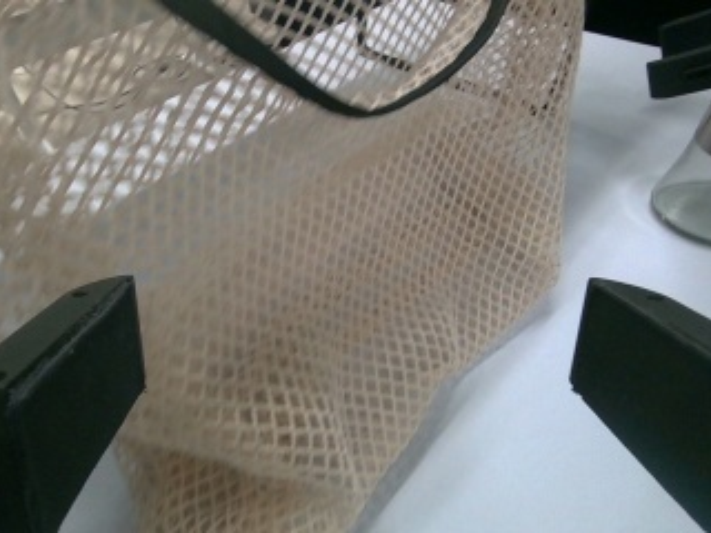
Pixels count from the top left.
For pixel (238, 483) and pixel (658, 287), which is farther from the camera?
pixel (658, 287)
Determine whether pixel (623, 98) or pixel (412, 363) is closer to the camera.
pixel (412, 363)
the depth at pixel (487, 58) (millimeters)? No need to be exact. Just the number.
224
